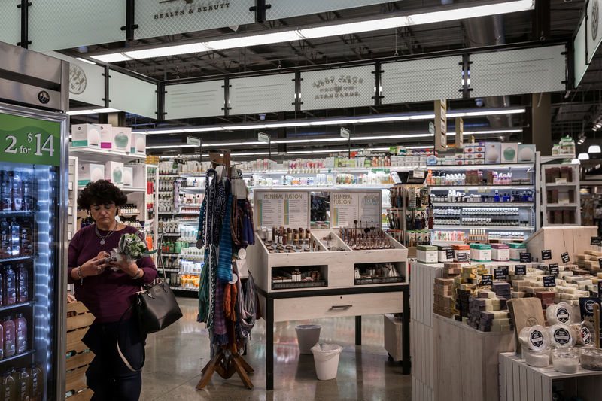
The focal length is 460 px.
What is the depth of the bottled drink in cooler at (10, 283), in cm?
240.8
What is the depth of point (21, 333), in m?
2.438
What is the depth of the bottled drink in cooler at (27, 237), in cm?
240.4
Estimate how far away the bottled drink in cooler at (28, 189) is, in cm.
237.1
